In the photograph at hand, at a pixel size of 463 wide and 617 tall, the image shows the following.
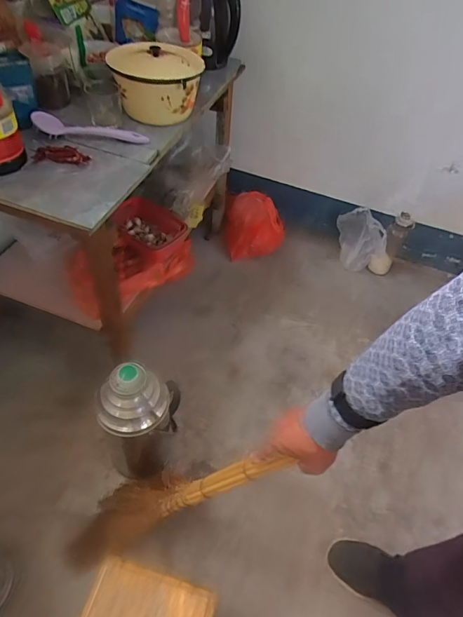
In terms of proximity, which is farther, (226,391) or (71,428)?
(226,391)

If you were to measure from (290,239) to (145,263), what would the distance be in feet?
2.363

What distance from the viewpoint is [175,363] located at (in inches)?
44.70

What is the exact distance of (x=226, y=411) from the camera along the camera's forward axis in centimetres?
113.0

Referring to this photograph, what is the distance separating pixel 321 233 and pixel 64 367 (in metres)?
1.081

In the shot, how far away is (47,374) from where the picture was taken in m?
1.141

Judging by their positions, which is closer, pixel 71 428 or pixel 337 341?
pixel 71 428

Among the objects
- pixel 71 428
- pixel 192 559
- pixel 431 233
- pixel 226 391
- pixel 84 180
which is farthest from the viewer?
pixel 431 233

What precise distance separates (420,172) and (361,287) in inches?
17.51

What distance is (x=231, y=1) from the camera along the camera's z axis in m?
0.993

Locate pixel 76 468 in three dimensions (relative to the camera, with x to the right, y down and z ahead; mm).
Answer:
(-379, 391, 985)

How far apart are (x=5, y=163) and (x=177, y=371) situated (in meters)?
0.650

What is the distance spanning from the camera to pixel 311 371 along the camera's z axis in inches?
49.23

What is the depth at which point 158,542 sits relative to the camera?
0.893 meters

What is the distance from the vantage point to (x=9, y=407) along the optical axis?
110.3 centimetres

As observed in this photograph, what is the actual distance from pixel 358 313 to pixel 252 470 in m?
1.067

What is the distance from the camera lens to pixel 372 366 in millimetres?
437

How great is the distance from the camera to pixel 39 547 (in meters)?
0.878

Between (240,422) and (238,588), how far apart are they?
0.381m

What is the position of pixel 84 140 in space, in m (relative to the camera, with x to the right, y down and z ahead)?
(-0.302, -0.345, 0.829)

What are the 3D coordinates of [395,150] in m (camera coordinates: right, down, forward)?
(0.499, -0.481, 1.230)

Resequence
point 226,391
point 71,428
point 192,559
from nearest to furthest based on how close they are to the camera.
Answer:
point 192,559
point 71,428
point 226,391

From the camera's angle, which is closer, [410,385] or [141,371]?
[410,385]
